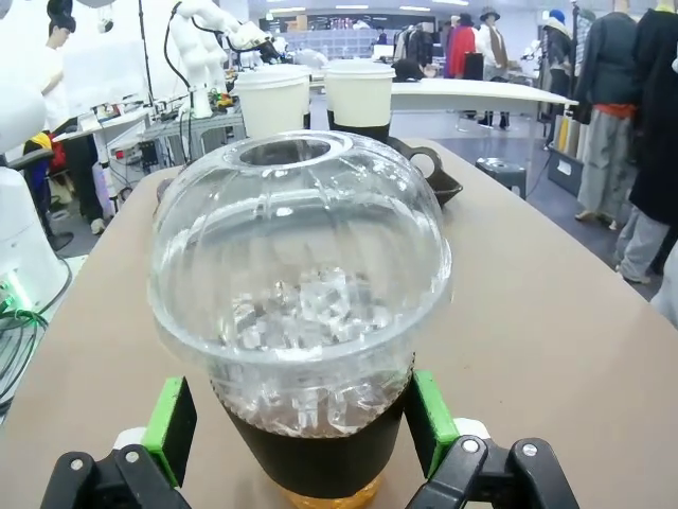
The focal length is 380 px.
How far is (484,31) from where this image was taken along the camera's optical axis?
4302 mm

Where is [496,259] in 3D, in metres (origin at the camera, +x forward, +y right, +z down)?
(0.374, 0.162, -0.005)

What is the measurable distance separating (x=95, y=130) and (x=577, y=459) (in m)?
2.34

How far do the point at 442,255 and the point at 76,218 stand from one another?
12.077 feet

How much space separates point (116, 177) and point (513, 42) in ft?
18.41

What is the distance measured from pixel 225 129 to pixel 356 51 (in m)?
4.23

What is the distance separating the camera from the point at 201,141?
2126mm

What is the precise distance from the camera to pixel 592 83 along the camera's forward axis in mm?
1998

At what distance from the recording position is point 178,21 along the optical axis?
1.72 meters

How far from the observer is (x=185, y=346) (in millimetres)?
85

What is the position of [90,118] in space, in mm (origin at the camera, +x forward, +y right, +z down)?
(1722, -1394, -815)

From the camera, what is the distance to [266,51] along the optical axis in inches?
83.44

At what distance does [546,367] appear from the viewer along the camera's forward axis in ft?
0.81

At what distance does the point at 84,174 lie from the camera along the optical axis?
237.3 centimetres

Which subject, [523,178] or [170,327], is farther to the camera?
[523,178]

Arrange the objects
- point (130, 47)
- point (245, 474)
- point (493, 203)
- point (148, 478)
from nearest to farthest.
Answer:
point (148, 478), point (245, 474), point (493, 203), point (130, 47)

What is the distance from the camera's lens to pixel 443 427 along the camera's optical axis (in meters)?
0.09

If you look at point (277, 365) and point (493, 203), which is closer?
point (277, 365)

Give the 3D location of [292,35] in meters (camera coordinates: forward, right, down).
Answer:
(5.088, -0.706, -3.461)

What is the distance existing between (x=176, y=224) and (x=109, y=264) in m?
0.39

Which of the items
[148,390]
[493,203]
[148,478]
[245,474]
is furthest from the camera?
[493,203]

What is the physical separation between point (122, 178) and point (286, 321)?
2.65 metres
